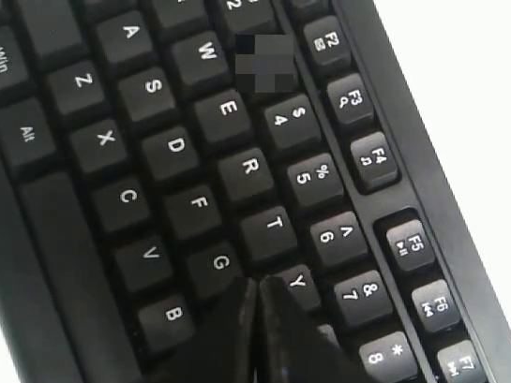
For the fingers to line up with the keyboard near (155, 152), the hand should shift 3.0 cm left.
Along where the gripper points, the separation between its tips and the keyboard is 3.5 cm.
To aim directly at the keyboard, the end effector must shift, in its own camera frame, up.
